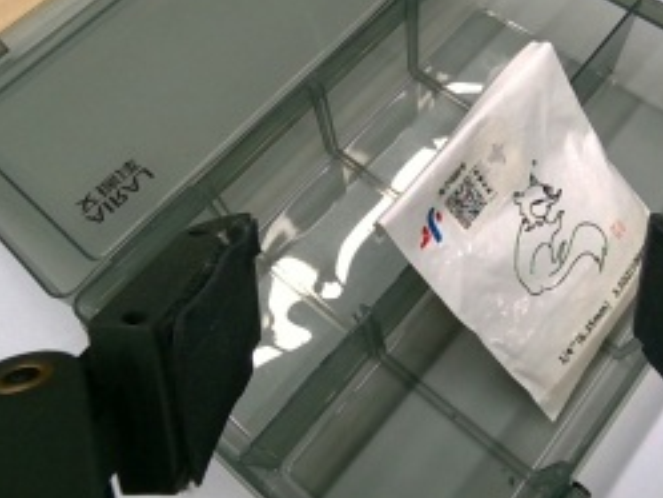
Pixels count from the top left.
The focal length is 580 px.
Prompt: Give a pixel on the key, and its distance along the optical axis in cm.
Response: No key in this image

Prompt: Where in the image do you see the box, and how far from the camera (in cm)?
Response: (248, 105), 22.2 centimeters

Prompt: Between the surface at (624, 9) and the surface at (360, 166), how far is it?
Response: 10.7 centimeters

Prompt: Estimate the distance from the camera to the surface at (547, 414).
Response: 16.8 centimeters

